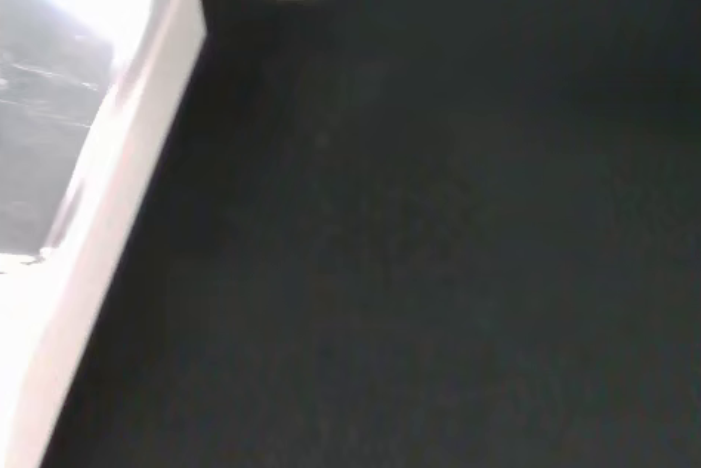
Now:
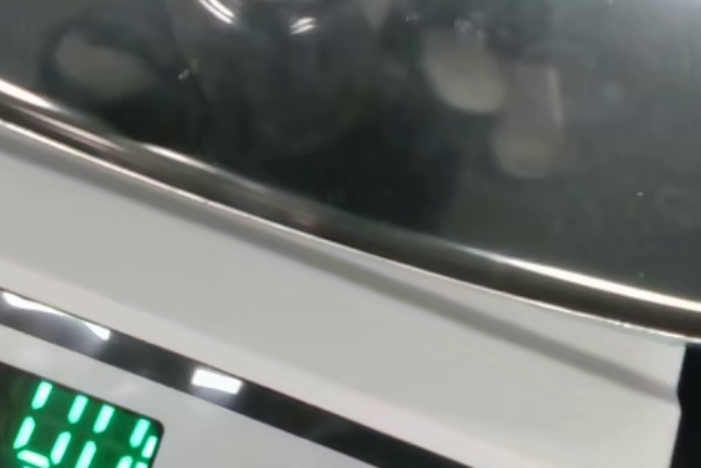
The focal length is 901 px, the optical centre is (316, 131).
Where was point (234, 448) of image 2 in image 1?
out of view
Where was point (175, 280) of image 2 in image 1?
out of view
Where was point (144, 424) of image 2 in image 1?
out of view
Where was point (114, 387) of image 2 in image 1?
out of view
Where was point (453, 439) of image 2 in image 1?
out of view
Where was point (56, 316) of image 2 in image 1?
out of view
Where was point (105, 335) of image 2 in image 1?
out of view
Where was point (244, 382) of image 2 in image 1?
out of view
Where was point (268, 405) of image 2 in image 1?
out of view
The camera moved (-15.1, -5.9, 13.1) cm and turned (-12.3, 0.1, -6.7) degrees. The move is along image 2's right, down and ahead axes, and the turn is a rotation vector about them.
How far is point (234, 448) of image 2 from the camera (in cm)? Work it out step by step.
Match in image 1: out of view, so can't triangulate
Estimated depth ≈ 15.5 cm
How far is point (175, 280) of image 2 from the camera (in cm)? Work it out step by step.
Match in image 1: out of view, so can't triangulate
Estimated depth ≈ 15.6 cm
